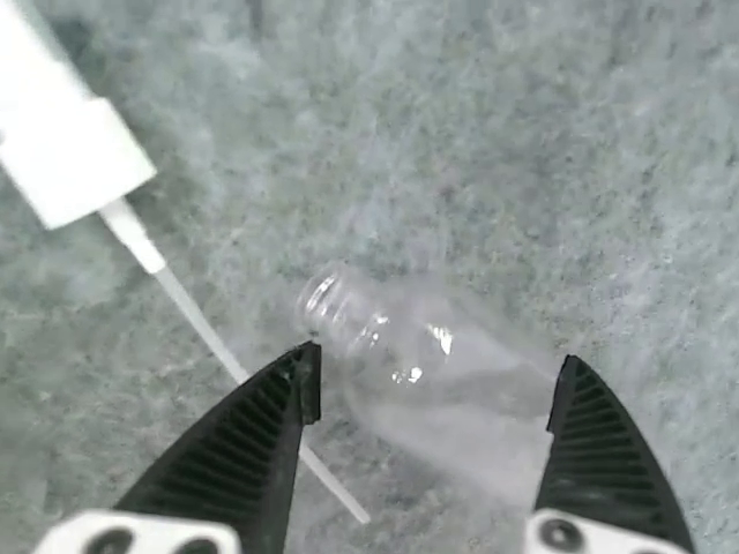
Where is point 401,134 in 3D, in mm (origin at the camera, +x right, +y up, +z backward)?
(5, 35, -128)

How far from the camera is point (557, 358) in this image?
0.17 meters

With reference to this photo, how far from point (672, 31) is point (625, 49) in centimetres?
1.4

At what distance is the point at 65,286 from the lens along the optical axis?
0.400 feet

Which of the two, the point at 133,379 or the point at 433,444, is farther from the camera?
the point at 433,444

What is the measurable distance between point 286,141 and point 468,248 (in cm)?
5.7

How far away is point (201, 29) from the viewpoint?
110 millimetres

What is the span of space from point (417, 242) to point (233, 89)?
5.9cm

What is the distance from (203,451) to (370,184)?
0.238ft

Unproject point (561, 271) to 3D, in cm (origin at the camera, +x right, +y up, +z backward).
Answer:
(5.4, 0.2, -15.5)

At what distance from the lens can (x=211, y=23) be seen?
11.0 centimetres

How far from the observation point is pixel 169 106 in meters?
0.11

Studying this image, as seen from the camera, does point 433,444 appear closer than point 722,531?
Yes

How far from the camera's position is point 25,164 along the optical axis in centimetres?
9.7

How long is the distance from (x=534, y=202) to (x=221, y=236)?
0.08m

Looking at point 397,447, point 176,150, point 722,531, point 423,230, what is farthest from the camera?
point 722,531

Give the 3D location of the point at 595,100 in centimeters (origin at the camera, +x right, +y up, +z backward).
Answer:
(5.6, 4.7, -13.8)

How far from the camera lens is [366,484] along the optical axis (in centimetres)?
16.8

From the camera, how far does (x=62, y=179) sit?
9.8 centimetres

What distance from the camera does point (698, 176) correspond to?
0.506 ft

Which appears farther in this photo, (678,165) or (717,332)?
(717,332)

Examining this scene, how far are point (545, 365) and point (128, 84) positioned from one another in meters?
0.14

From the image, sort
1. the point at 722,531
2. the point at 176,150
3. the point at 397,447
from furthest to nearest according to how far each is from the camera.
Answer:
the point at 722,531, the point at 397,447, the point at 176,150
